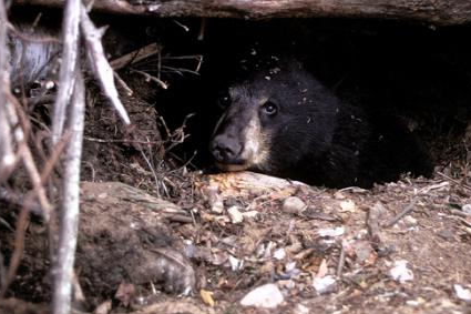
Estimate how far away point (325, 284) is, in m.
2.92
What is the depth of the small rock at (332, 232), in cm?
327.3
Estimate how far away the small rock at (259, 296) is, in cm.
281.4
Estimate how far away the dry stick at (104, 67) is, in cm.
230.1
